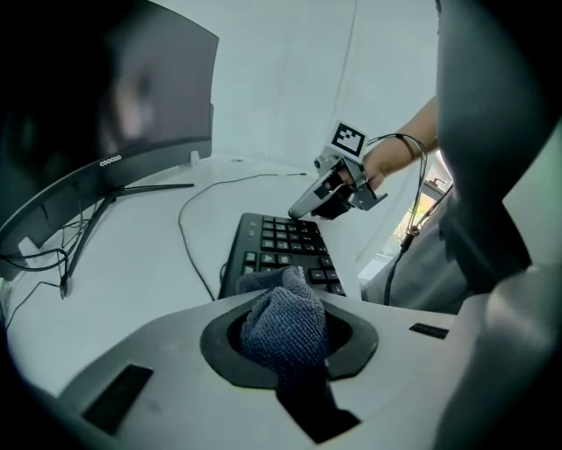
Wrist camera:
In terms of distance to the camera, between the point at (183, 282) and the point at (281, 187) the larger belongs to the point at (281, 187).
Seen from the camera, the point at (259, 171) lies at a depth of 484 mm.
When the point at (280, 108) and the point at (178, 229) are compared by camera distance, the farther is the point at (280, 108).
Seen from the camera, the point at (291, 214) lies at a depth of 241 mm.
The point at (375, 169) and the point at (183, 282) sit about 342 mm from each other.
